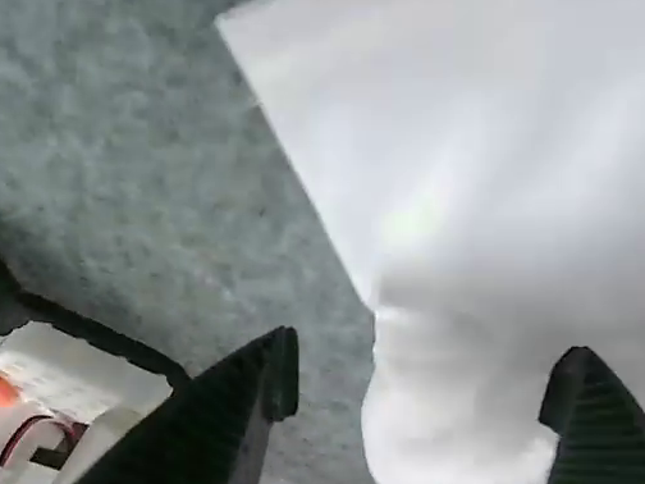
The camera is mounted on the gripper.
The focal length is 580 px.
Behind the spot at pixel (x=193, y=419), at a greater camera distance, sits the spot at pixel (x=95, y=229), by 2.9 inches.
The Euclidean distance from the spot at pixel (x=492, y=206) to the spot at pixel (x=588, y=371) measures 1.5 inches.
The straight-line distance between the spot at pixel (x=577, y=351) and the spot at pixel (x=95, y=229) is 5.3 inches.
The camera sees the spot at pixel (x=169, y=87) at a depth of 5.1 inches.
